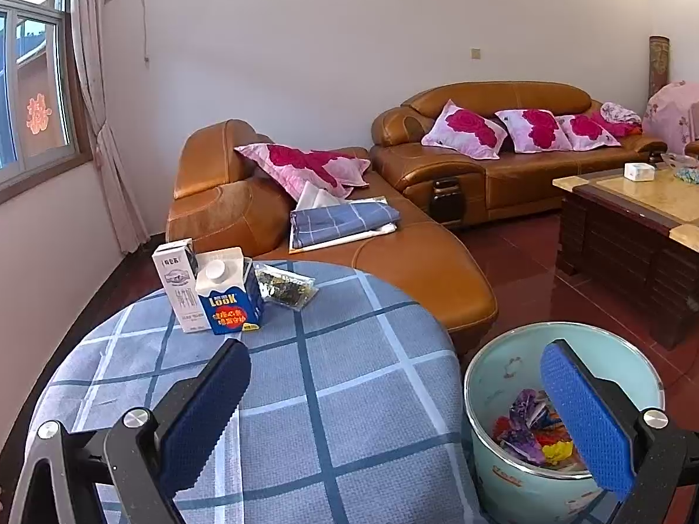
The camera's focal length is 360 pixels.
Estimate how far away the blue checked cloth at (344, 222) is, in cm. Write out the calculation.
Physical span ≈ 37.8 cm
Edges: (292, 230), (399, 214)
Span in the image = √((399 − 292)² + (230 − 214)²) = 108 px
Distance = focal length × physical span / span in the image = 360 × 37.8 / 108 = 126.0 cm
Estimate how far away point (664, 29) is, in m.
2.89
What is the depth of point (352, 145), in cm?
266.8
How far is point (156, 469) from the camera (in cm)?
5.5
